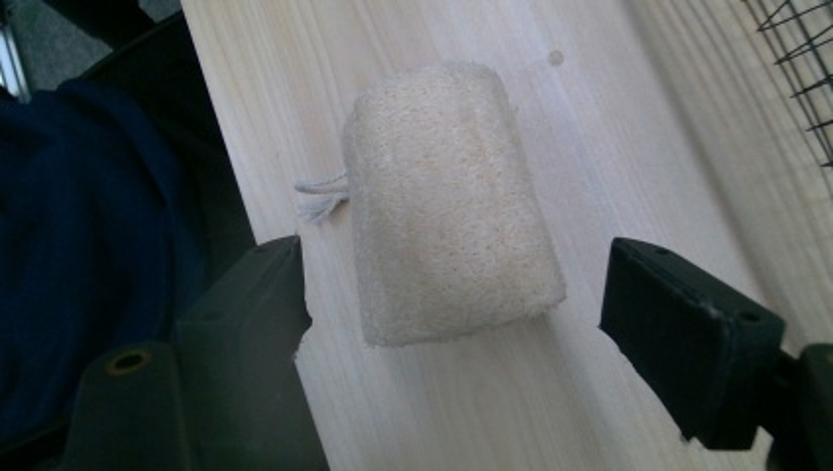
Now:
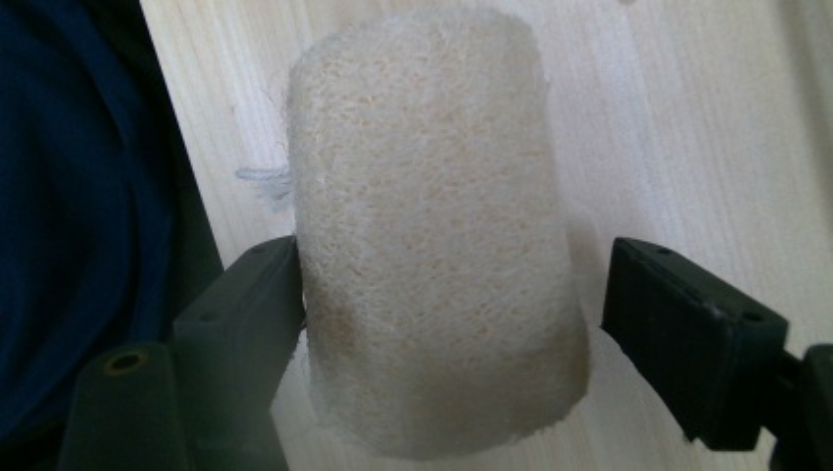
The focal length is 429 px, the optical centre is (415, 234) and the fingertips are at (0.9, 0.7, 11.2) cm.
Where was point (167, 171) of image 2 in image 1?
[201, 226]
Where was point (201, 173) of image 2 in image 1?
[250, 204]
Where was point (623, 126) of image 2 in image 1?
[566, 143]
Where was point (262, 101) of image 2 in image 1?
[301, 147]
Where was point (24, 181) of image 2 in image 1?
[83, 235]
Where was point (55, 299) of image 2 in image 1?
[101, 336]
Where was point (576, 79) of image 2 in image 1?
[529, 114]
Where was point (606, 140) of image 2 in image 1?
[555, 154]
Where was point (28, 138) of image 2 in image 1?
[87, 200]
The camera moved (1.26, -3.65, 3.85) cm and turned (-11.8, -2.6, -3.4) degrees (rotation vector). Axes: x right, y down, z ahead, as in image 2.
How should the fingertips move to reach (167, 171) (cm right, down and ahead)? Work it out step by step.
In image 1: (201, 226)
Lens distortion: small
Without the rotation = (201, 226) rotated by (11.8, 2.6, 3.4) degrees = (223, 125)
Shift in x = 223 - 167 = 56 px
Pixels from centre = 223 - 415 = -192 px
Depth = (focal length * move right - pixels from centre * move ahead) / shift = (429 * 1.26 - (-192) * 3.85) / 56 = (540.54 - (-739.2)) / 56 = 1279.74 / 56 = 22.9 cm
Right of the camera ~ -13.4 cm
Down from the camera ~ -3.4 cm
Offset = (right, down, depth) - fingertips = (-13.4, -3.4, 22.9) - (0.9, 0.7, 11.2) = (-14.3, -4.1, 11.7) cm
Between the fingers? no
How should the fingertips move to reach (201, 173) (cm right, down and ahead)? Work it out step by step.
In image 1: (250, 204)
Lens distortion: small
Without the rotation = (250, 204) rotated by (11.8, 2.6, 3.4) degrees = (271, 104)
Shift in x = 271 - 201 = 70 px
Pixels from centre = 271 - 415 = -144 px
Depth = (focal length * move right - pixels from centre * move ahead) / shift = (429 * 1.26 - (-144) * 3.85) / 70 = (540.54 - (-554.4)) / 70 = 1094.94 / 70 = 15.6 cm
Right of the camera = (x - centre x) * depth / focal length = (201 - 415) * 15.6 / 429 = -7.8 cm
Down from the camera = (y - centre y) * depth / focal length = (173 - 234) * 15.6 / 429 = -2.2 cm
Offset = (right, down, depth) - fingertips = (-7.8, -2.2, 15.6) - (0.9, 0.7, 11.2) = (-8.7, -2.9, 4.4) cm
Between the fingers? no
